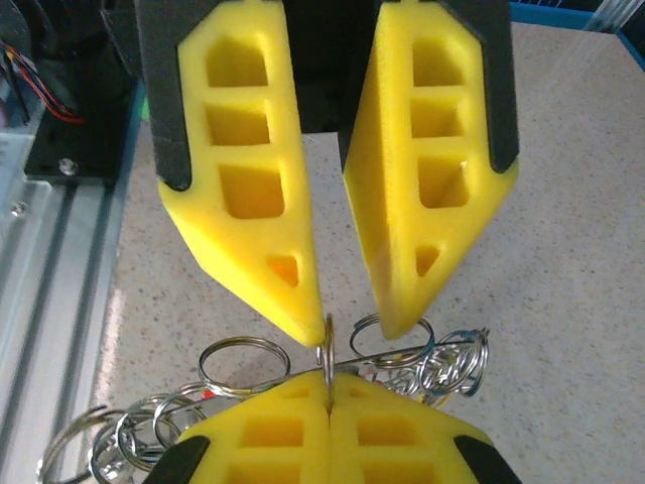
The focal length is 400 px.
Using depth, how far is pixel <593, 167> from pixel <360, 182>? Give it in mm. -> 482 mm
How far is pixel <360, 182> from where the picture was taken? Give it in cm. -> 10.2 cm
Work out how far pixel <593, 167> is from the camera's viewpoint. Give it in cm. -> 46.3 cm
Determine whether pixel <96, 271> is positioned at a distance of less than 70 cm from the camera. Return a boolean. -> True
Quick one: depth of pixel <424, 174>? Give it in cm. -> 7.8 cm
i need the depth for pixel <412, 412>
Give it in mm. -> 70 mm
